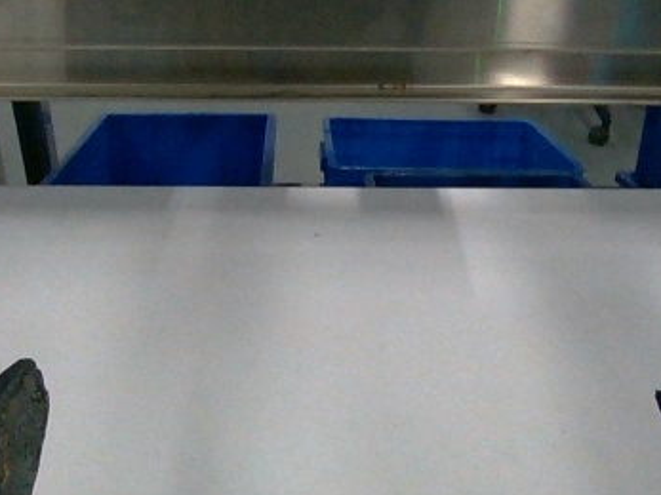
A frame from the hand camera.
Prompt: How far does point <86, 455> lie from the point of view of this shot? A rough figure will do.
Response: 339 mm.

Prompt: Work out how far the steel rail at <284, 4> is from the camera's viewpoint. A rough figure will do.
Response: 423 mm.

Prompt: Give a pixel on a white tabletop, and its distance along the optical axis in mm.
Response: <303, 313>, 428 mm

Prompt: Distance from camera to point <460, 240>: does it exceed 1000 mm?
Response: No.

